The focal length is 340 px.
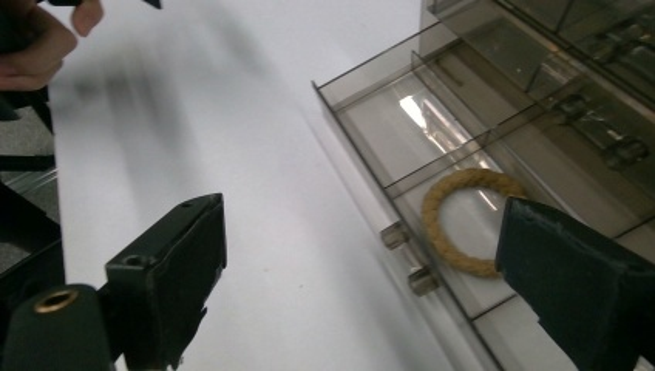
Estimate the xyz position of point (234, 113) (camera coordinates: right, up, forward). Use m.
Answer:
(-0.068, 0.052, 0.245)

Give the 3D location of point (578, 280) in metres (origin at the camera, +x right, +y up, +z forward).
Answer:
(0.052, -0.020, 0.068)

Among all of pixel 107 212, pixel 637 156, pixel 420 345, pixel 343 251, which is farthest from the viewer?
pixel 107 212

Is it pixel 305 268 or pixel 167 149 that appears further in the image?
pixel 167 149

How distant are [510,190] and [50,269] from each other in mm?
422

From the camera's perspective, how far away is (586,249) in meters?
0.07

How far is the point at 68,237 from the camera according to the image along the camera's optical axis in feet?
0.74

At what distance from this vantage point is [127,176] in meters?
0.24

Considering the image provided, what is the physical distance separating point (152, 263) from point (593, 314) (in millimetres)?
84

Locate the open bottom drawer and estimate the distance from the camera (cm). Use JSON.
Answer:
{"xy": [400, 146], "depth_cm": 20.4}

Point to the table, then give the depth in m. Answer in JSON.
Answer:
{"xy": [193, 116], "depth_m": 0.252}

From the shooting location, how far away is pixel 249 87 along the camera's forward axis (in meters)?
0.25

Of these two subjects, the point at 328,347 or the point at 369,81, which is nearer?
the point at 328,347

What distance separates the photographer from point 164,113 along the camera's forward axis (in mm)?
261

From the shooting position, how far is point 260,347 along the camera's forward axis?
16.9 centimetres

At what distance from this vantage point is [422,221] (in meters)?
0.17

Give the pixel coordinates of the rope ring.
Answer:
(464, 221)

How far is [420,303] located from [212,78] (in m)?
0.22

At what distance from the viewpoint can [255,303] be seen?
18.0 cm

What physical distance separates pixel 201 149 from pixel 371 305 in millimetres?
156
